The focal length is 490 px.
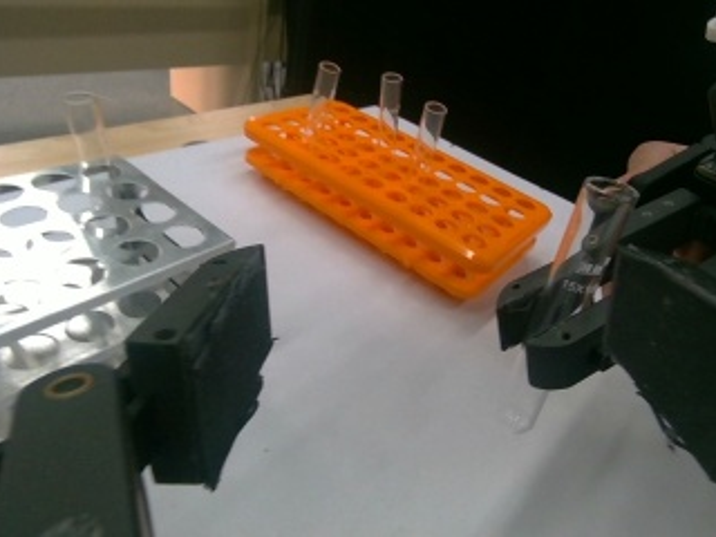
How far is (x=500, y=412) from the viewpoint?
0.900 feet

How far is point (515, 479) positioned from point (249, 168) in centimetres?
33.5

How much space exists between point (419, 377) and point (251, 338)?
0.690 feet

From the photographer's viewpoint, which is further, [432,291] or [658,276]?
[432,291]

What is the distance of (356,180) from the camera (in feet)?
1.19

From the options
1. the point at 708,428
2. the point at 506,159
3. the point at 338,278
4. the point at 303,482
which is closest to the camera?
the point at 708,428

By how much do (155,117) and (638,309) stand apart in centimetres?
222.7

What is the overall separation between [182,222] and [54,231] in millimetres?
52

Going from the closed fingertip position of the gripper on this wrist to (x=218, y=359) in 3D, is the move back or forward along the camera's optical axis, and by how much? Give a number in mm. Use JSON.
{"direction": "back", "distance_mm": 34}

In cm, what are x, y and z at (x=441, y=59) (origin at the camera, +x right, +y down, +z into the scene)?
(21.9, -54.3, 124.6)

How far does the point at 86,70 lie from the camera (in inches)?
57.61

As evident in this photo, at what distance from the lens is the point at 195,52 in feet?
5.42

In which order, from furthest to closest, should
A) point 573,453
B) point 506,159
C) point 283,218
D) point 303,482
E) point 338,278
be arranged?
point 506,159 → point 283,218 → point 338,278 → point 573,453 → point 303,482

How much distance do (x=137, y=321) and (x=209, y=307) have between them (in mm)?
168

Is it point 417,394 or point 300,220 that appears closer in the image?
point 417,394

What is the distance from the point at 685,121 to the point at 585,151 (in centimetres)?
20.1

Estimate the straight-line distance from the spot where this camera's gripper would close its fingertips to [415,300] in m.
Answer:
0.23

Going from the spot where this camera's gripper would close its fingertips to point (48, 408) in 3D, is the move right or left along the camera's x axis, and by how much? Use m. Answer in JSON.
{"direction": "left", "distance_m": 0.056}

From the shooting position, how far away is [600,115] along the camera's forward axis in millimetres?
999

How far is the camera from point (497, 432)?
10.35 inches

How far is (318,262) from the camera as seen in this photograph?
356mm

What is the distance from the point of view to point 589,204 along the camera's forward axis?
0.435 ft

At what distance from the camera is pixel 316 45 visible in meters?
1.42

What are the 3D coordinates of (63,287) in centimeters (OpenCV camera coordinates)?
(-11.3, 0.7, 19.4)

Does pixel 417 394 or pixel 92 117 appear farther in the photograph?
pixel 417 394

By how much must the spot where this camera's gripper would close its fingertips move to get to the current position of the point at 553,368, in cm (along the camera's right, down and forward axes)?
(4.2, 2.8, 3.3)

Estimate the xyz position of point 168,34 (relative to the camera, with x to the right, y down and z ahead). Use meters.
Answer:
(-0.593, -0.738, 1.564)
